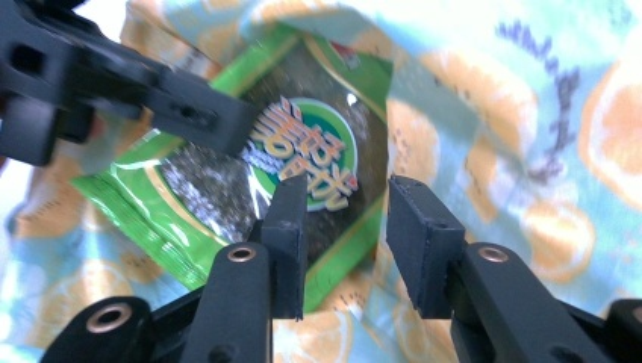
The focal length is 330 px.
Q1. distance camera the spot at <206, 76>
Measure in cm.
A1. About 18.7 centimetres.

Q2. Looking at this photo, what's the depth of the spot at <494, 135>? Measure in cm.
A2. About 12.5 centimetres.

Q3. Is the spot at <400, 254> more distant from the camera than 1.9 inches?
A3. Yes.

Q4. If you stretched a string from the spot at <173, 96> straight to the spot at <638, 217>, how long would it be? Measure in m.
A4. About 0.158 metres.

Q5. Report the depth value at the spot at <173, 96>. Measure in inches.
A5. About 4.8 inches.

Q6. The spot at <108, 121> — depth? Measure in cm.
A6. About 16.6 centimetres.

